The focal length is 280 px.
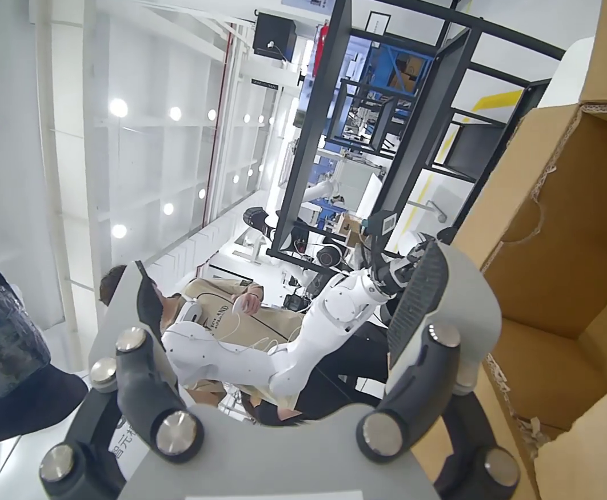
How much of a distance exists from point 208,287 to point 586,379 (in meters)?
1.036

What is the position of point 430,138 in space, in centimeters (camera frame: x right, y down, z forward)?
(33.3, -28.8, 71.3)

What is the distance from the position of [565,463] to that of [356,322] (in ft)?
1.390

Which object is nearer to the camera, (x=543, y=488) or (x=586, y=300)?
(x=543, y=488)

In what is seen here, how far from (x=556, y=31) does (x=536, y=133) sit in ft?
5.285

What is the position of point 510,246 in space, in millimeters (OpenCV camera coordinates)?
(223, -2, 299)

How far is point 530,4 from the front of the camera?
143.0 cm

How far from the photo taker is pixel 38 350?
398 millimetres

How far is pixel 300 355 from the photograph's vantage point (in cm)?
67.5

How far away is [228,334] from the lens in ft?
3.042

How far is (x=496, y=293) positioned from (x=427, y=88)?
2.699ft

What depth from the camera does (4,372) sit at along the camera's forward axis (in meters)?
0.345

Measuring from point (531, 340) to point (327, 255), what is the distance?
1.298 meters

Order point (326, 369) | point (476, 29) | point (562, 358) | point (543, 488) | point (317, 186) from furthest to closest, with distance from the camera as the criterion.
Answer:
1. point (317, 186)
2. point (326, 369)
3. point (476, 29)
4. point (562, 358)
5. point (543, 488)

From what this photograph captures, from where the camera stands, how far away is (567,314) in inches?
12.55

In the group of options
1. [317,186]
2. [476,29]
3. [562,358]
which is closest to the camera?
[562,358]

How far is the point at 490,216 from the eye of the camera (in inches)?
12.67

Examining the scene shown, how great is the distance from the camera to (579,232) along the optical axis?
27.6cm

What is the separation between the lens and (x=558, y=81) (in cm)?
47.4

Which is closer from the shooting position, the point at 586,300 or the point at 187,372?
the point at 586,300

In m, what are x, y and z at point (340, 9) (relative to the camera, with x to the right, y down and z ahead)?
(0.096, -0.627, 0.664)

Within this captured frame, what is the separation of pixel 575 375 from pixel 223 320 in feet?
2.926
